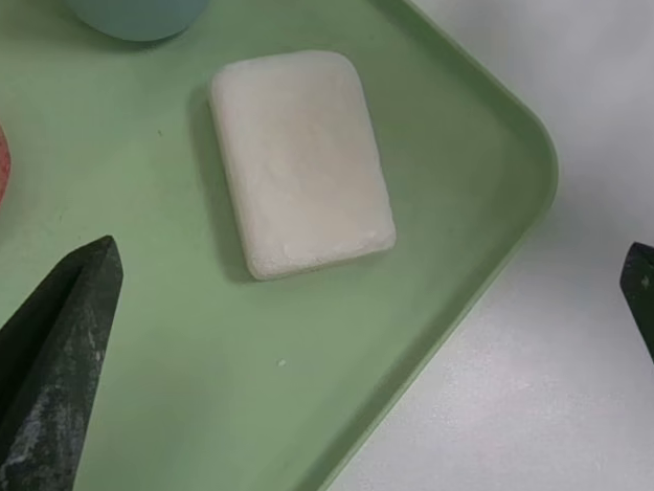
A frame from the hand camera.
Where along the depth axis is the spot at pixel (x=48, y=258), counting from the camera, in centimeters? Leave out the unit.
26.7

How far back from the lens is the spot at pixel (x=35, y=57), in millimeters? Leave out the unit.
282

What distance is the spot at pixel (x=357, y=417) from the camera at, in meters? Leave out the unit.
0.276

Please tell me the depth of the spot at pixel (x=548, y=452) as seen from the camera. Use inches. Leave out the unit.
11.3

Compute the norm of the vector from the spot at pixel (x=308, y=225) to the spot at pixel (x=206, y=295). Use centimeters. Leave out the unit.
5.3

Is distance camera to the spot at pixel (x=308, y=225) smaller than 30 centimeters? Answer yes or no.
Yes

